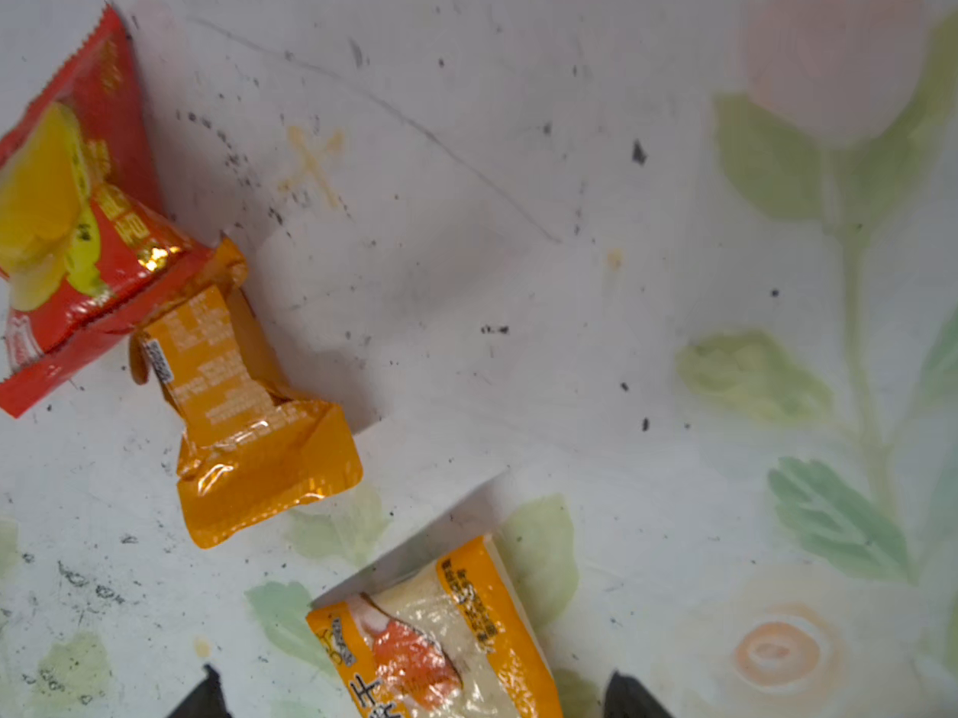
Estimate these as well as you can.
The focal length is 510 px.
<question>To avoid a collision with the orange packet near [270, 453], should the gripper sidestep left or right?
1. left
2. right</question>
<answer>2. right</answer>
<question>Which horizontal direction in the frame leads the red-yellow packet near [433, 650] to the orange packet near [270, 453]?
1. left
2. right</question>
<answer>1. left</answer>
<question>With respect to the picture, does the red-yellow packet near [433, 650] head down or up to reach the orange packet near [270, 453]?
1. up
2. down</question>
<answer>1. up</answer>
